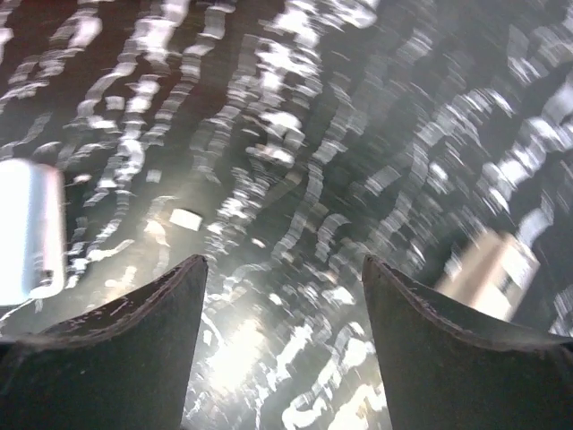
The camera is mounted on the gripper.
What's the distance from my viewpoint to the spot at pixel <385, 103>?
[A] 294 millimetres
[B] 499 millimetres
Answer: [A]
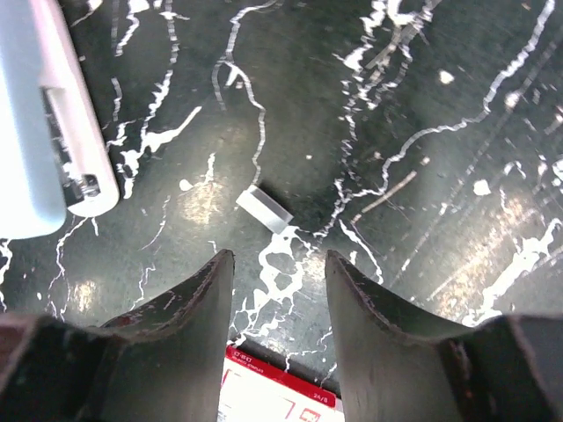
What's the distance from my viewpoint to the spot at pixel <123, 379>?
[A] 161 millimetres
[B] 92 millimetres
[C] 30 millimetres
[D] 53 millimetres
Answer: [D]
